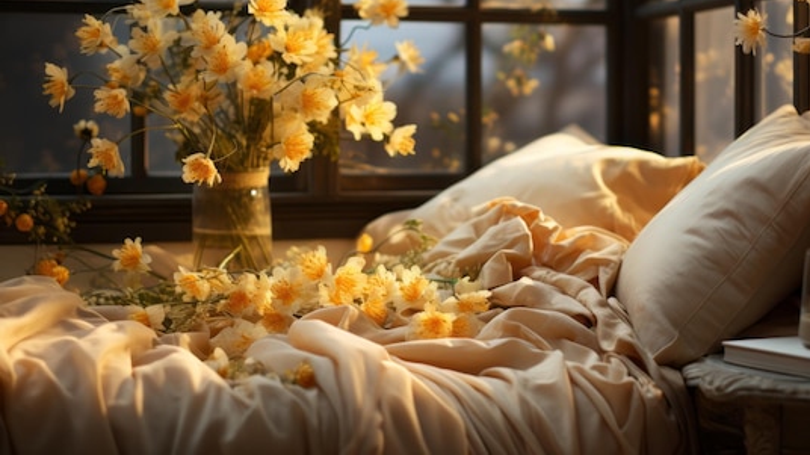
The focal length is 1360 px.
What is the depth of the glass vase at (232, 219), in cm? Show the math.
Endpoints: (232, 171), (232, 272)
Real span ~ 24.1 cm
Apparent span = 272 - 171 = 101 px
Depth = focal length * real span / apparent span = 1360 * 24.1 / 101 = 324.5 cm
